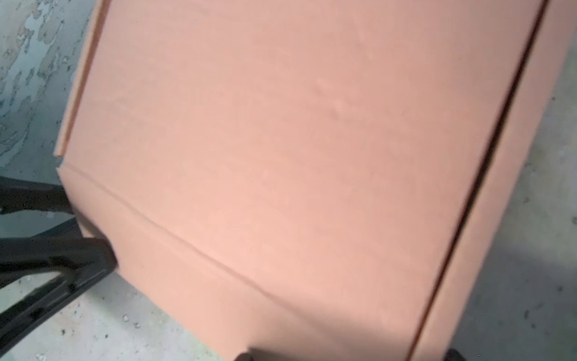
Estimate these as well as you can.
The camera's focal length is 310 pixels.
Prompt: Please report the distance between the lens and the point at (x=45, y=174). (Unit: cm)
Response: About 22.7 cm

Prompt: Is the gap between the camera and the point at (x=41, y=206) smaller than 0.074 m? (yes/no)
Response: No

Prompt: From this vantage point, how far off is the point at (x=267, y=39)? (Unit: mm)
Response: About 91 mm

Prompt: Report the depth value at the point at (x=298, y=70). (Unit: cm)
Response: About 8.5 cm

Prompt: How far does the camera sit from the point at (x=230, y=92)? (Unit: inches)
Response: About 3.8 in

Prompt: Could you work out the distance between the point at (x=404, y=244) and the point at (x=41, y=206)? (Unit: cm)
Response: About 15.8 cm

